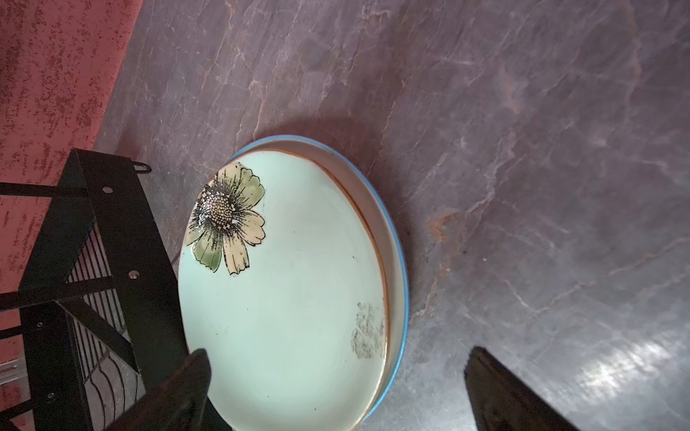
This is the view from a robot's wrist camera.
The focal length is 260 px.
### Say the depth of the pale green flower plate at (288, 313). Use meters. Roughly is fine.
0.20

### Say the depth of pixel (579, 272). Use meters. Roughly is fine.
0.13

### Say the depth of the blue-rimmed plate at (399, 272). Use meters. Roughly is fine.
0.15

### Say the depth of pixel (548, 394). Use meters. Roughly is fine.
0.14

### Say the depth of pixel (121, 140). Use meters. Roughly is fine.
0.36

